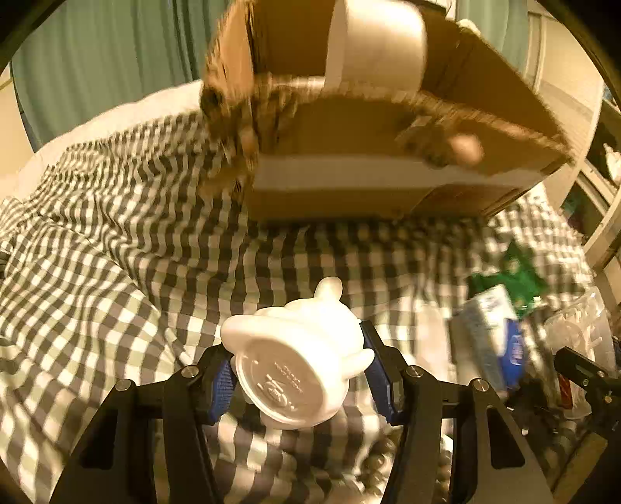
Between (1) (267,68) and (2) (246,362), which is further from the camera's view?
(1) (267,68)

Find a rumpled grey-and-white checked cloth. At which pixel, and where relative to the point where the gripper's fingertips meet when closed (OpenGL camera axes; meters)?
[127,240], offset (-0.152, 0.057, -0.037)

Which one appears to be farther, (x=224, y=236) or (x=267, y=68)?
(x=267, y=68)

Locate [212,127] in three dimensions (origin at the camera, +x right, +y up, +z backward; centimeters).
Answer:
(-3.8, 5.9, -8.4)

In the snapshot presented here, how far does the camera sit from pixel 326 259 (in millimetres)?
161

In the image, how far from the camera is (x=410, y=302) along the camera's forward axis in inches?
5.72

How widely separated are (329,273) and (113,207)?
0.734 ft

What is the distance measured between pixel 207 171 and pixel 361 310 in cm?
17.4

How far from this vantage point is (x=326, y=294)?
10.8cm

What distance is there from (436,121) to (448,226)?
13.8 centimetres

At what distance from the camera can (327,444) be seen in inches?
3.95

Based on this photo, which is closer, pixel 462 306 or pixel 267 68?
pixel 462 306

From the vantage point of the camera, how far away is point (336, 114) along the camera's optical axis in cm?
7.6

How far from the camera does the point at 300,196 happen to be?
0.137 meters

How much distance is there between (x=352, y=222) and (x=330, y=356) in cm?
12.2

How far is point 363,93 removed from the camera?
0.218 ft

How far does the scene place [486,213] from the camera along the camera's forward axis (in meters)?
0.181

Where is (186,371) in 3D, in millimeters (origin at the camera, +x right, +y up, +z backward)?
(-42, -38, -74)
